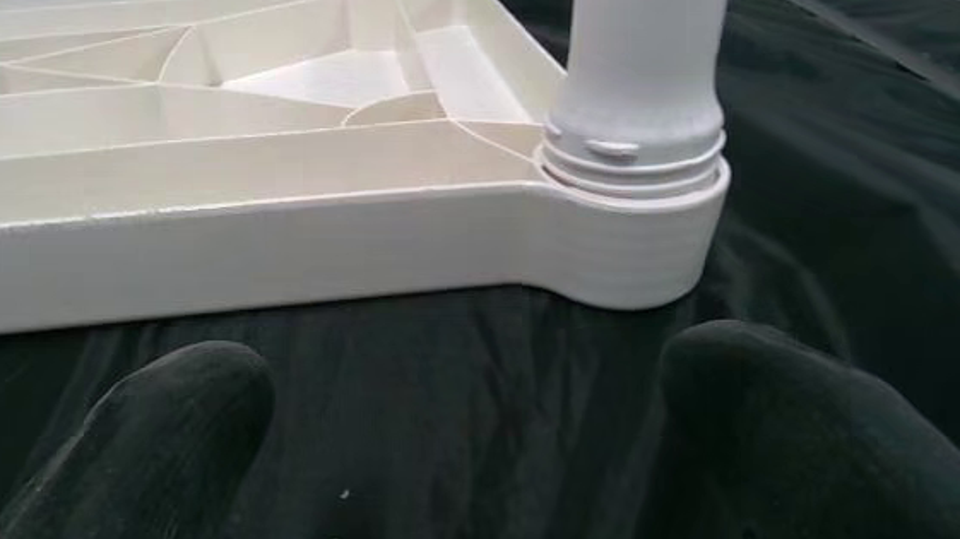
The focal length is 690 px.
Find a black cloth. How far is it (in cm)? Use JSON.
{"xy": [474, 521], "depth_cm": 14.4}
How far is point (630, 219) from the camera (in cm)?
17.9
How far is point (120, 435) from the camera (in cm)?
6.9
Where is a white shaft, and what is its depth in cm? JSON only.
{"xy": [635, 129], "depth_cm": 17.4}
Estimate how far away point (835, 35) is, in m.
0.392
